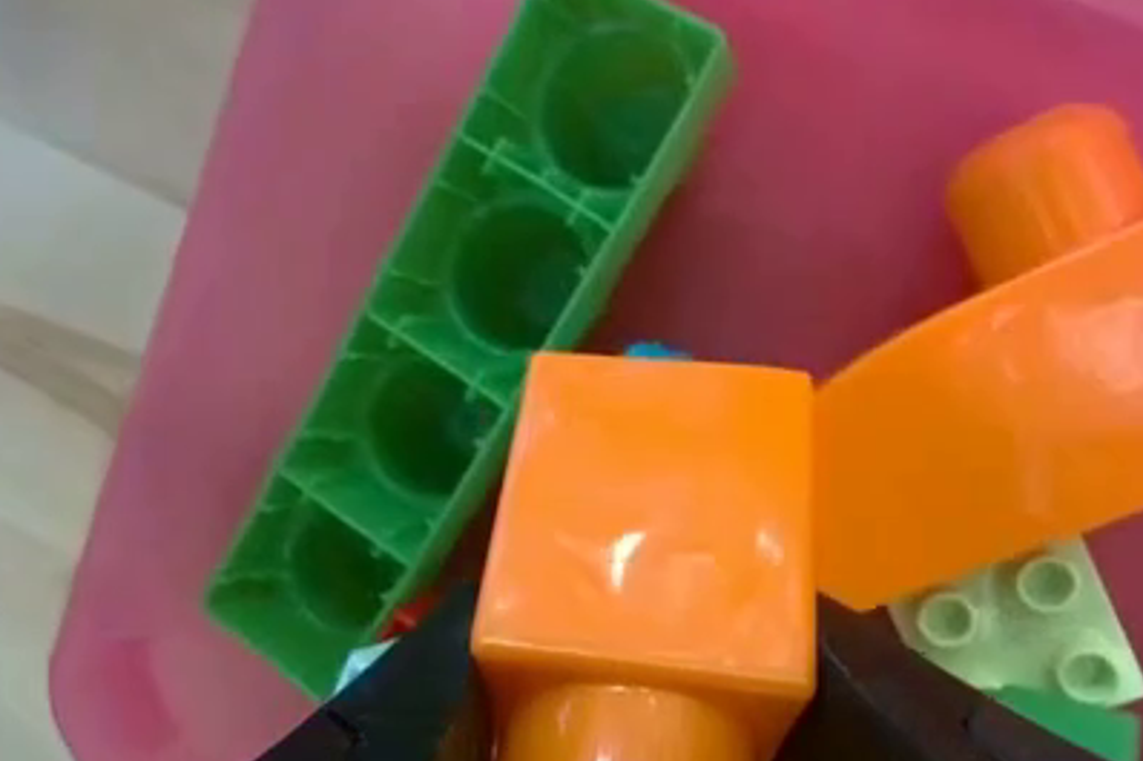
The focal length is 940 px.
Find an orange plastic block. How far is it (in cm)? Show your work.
Location: (647, 598)
Edge pixels: (478, 663), (811, 663)
Size in the image = 811 - 478 = 333 px
Actual size ≈ 3.0 cm
Depth = focal length · actual size / size in the image = 940 · 3.0 / 333 = 8.5 cm
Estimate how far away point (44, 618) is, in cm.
22.9
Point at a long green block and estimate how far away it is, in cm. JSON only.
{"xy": [575, 139], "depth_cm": 15.2}
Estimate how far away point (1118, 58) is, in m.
0.155
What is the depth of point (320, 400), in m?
0.160
